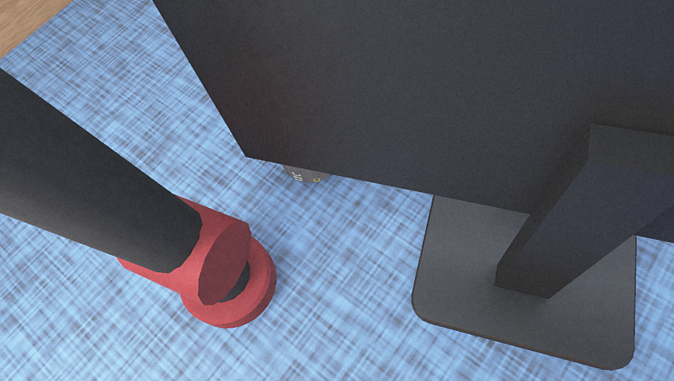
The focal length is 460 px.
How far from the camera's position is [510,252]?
42.6 centimetres

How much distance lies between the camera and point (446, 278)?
1.626 feet

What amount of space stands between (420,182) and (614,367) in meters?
0.273

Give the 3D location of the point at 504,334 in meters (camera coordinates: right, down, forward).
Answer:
(0.170, 0.147, 0.463)

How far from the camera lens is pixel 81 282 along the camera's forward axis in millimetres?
557

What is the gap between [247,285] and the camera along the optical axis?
493mm

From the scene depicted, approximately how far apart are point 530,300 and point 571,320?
4.2 centimetres

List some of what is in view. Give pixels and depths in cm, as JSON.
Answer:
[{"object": "monitor", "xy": [474, 134], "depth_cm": 29.8}]

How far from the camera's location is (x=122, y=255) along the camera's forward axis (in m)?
0.317

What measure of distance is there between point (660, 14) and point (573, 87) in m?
0.054

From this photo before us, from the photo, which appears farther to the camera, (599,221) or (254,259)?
(254,259)

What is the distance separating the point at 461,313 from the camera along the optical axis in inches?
18.79

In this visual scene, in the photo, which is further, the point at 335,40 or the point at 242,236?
the point at 242,236

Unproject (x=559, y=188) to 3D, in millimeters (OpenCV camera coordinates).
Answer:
(143, -1, 293)

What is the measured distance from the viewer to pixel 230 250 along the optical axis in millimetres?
403

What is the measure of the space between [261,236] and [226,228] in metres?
0.173

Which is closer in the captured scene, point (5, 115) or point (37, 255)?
point (5, 115)

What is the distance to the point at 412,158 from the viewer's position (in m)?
0.347
